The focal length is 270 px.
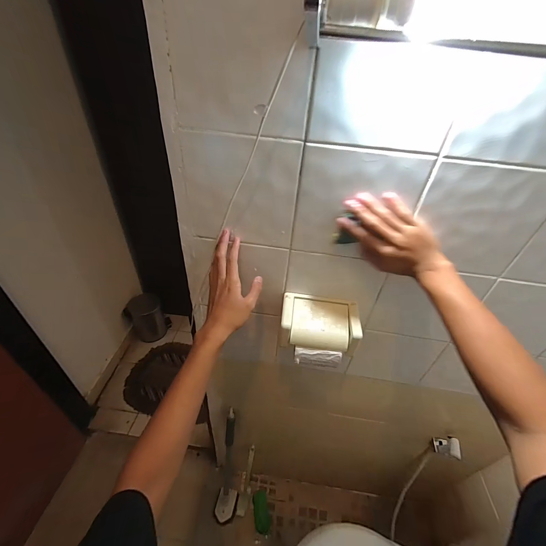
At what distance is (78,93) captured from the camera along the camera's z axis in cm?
127.5

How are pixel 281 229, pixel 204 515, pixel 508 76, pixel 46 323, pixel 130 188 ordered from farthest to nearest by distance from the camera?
pixel 130 188 > pixel 46 323 > pixel 204 515 > pixel 281 229 > pixel 508 76

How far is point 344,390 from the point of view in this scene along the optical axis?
55.86 inches

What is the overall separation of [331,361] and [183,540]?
4.216ft

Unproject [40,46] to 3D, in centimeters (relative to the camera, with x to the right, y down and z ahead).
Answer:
(-93.5, -91.0, 110.2)

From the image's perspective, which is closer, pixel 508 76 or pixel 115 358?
pixel 508 76

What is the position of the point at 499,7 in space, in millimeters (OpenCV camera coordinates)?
(254, -299, 309)

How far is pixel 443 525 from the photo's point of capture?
4.352 ft

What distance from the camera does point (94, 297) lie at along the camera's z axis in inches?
66.04

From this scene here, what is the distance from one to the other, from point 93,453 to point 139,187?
1530mm

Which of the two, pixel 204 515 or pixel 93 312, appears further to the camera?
pixel 93 312

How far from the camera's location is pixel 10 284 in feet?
3.847

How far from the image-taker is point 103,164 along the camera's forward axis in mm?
1493

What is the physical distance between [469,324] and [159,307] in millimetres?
1933

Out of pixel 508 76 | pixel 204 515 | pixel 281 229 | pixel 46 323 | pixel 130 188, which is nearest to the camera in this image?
pixel 508 76

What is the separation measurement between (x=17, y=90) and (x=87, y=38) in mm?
419

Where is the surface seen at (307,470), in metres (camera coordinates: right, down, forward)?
(0.180, 1.028, 1.428)

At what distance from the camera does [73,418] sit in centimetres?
143.3

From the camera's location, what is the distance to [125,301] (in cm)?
188.3

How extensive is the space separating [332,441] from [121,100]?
2095mm

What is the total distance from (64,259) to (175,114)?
4.587ft

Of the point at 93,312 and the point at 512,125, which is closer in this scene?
the point at 512,125

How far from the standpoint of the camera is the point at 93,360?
1.681 meters
